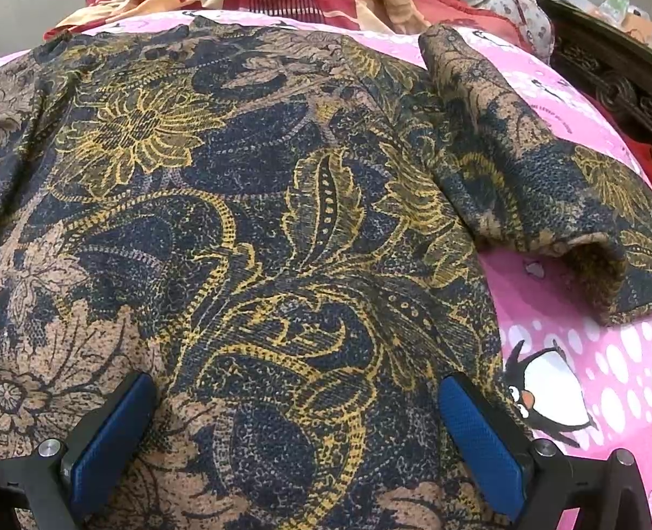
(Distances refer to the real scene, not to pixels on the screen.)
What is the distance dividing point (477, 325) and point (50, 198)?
195 mm

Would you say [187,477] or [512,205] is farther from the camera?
[512,205]

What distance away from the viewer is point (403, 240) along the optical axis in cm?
12.7

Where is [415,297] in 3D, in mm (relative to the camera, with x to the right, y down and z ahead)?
(31, 11, 113)

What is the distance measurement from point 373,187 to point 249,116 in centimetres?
7.1

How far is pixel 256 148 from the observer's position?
14.1cm

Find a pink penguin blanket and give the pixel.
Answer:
(615, 384)

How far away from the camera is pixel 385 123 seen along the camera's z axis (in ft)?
0.531

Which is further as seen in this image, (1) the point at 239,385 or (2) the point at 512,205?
(2) the point at 512,205

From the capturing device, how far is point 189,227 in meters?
0.118

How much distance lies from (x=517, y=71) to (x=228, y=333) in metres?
0.377

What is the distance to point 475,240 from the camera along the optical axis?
135 mm

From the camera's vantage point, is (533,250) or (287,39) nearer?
(533,250)

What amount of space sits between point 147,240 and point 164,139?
0.060m

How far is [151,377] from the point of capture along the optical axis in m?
0.086

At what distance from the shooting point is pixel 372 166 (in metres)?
0.145

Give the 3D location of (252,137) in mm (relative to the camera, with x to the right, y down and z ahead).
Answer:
(-33, -60, 144)

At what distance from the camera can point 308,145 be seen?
0.145 meters

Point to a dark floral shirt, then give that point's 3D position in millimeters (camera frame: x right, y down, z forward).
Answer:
(235, 199), at (-36, -26, 127)
